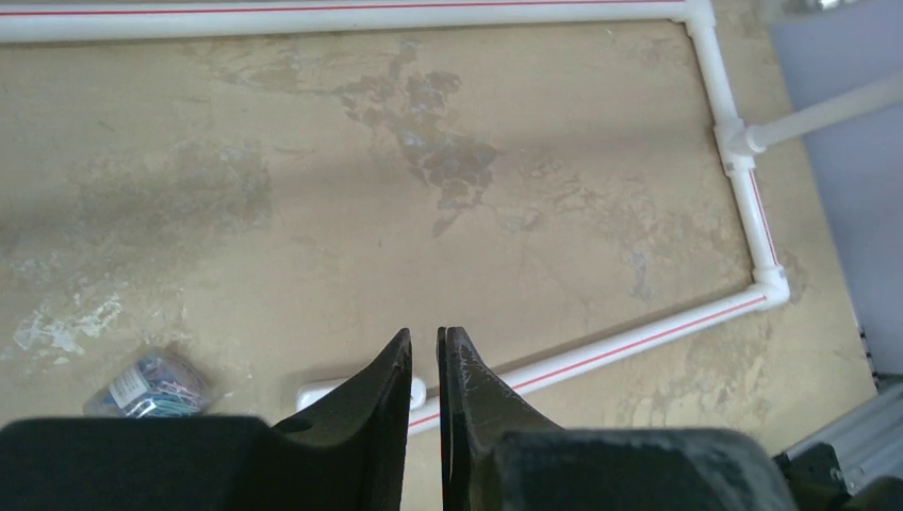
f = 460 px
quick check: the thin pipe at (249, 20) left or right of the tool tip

Left

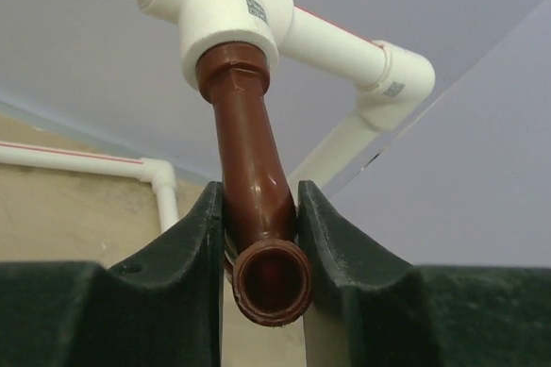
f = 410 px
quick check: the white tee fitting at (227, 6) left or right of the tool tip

Left

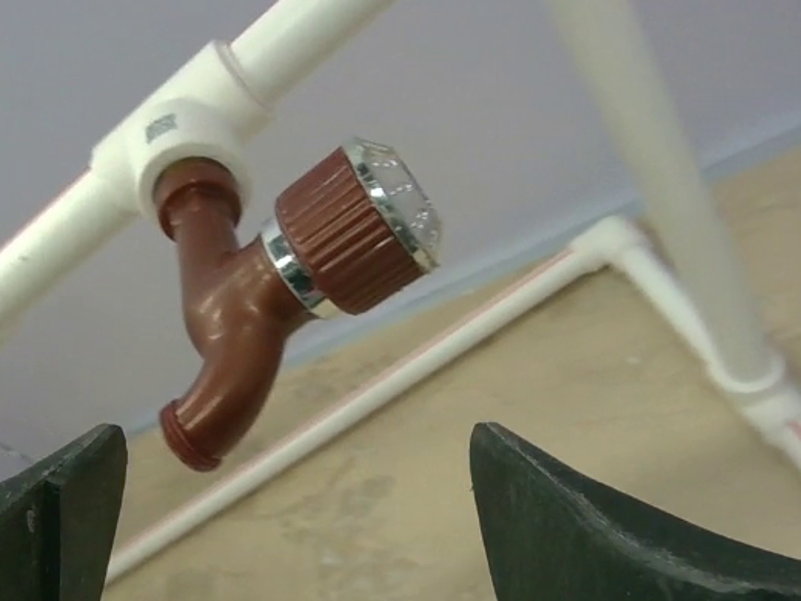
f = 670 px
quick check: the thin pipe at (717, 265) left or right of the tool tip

Right

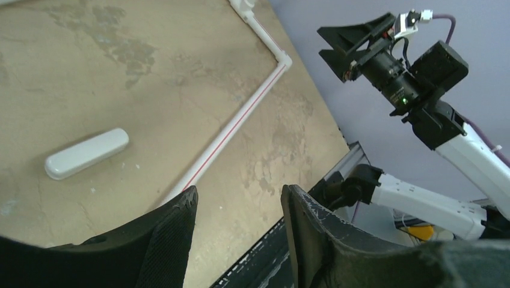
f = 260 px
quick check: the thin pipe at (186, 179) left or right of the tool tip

Left

